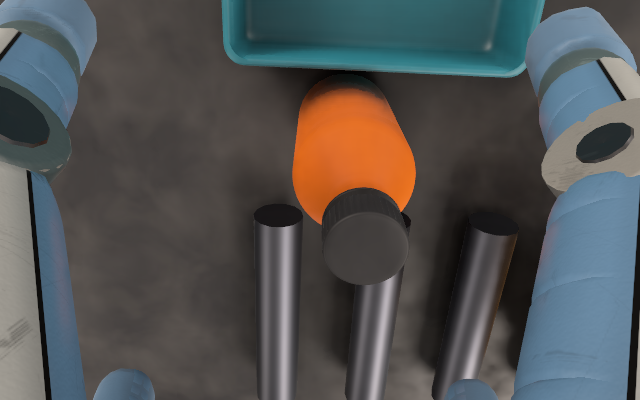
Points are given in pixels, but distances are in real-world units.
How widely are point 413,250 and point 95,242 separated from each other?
0.741 ft

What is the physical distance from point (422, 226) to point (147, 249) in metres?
0.195

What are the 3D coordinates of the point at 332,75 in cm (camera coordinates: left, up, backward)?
(-0.7, 7.3, -28.1)

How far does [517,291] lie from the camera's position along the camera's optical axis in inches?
14.09

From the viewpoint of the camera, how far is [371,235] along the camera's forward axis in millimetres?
158

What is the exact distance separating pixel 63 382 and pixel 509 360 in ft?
1.310

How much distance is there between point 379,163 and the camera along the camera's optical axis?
0.620ft

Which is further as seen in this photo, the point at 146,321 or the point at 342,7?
the point at 146,321

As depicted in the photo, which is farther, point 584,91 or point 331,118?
point 331,118

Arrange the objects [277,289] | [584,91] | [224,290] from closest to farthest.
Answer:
1. [584,91]
2. [277,289]
3. [224,290]

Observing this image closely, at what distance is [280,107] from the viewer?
293 millimetres

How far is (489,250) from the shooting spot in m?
0.302

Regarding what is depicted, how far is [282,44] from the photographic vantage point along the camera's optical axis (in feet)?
0.880

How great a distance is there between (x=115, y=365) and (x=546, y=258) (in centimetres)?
40.0

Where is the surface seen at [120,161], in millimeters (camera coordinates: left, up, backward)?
(129, 25, -309)

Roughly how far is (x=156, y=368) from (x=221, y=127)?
0.219 meters

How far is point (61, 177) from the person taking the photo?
31.4cm

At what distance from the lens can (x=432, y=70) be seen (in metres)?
0.234

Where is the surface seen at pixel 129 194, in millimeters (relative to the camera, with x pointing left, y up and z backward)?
(128, 4, -320)

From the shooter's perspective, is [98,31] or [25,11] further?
[98,31]

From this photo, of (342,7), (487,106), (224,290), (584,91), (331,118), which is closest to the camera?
(584,91)

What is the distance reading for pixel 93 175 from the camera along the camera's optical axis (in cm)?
31.3

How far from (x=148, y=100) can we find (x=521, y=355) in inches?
10.85
